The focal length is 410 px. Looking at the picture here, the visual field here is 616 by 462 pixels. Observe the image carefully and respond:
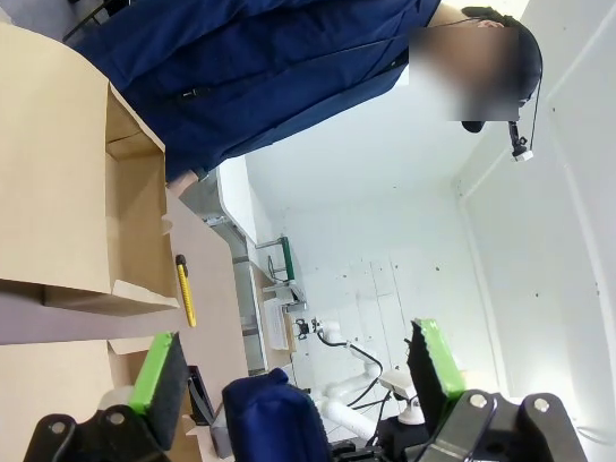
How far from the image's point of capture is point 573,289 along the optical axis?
7.089 feet

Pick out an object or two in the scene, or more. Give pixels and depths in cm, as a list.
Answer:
- person [268, 45]: 64.0 cm

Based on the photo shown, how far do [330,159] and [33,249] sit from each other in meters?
3.116

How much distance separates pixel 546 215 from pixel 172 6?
2.592m

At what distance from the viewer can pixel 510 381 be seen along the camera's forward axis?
9.949 ft

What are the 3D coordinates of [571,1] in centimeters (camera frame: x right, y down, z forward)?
(146.4, -124.2, 166.9)

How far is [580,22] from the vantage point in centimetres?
165.4

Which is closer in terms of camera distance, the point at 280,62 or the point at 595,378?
the point at 280,62

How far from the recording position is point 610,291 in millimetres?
1778

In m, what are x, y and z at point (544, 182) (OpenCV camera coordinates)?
(1.552, -0.307, 2.379)

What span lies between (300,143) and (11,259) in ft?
9.545

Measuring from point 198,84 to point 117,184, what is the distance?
240 millimetres

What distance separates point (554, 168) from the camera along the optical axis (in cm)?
224.5

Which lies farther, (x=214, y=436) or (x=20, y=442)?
(x=214, y=436)

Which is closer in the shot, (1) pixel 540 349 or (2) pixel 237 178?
(2) pixel 237 178

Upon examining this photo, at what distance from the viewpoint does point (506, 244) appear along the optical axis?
299.3 cm

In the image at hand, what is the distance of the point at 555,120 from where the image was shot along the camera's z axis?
211.8cm

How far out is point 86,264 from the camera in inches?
12.46
